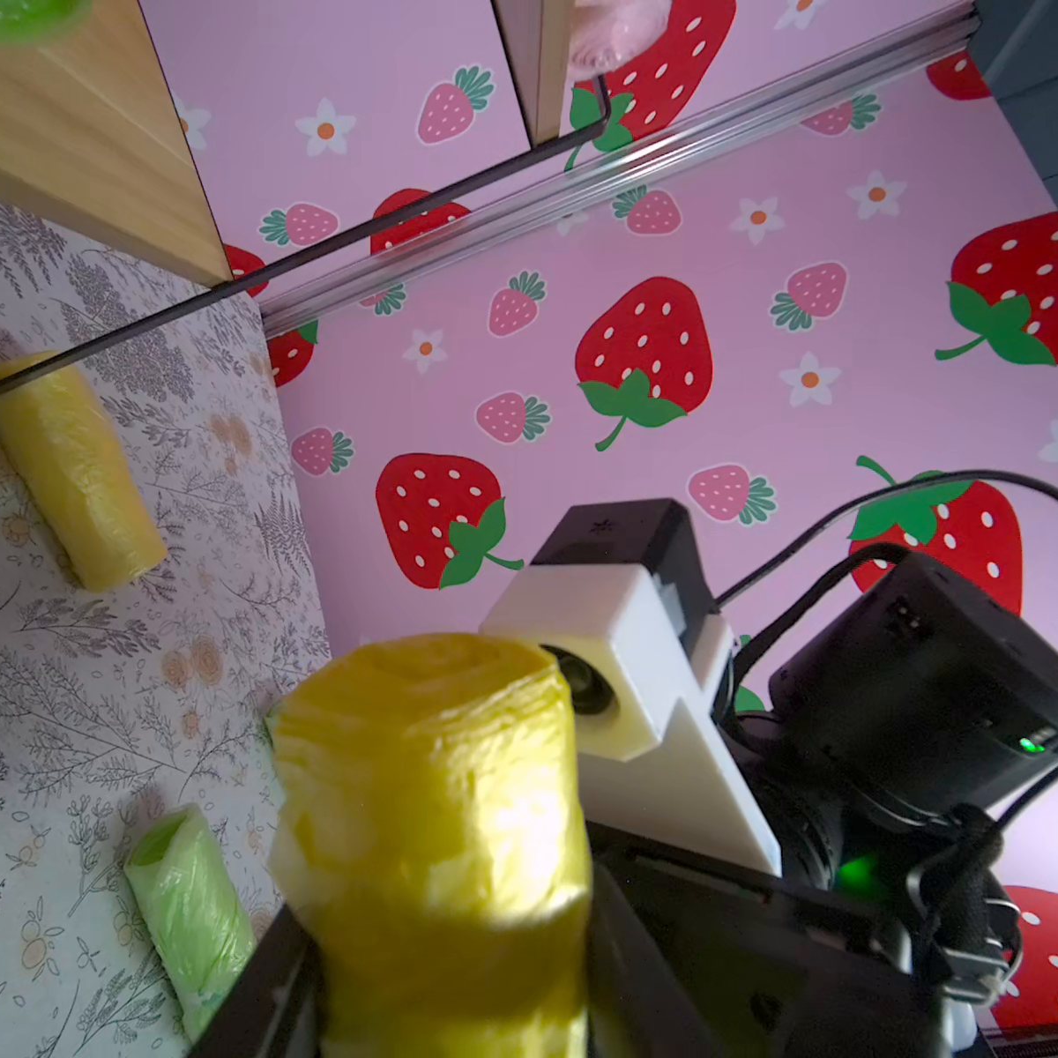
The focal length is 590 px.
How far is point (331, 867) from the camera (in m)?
0.069
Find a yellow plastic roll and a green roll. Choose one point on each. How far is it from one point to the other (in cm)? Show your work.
Yellow plastic roll: at (428, 865), depth ≈ 6.7 cm
Green roll: at (176, 868), depth ≈ 32.8 cm
Gap across the image ≈ 20.4 cm
Depth gap = 32.8 - 6.7 = 26.1 cm
Total distance = √(gap across the image² + depth gap²) = √(20.4² + 26.1²) = 33.1 cm
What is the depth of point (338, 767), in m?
0.068
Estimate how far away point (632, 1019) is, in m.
0.069
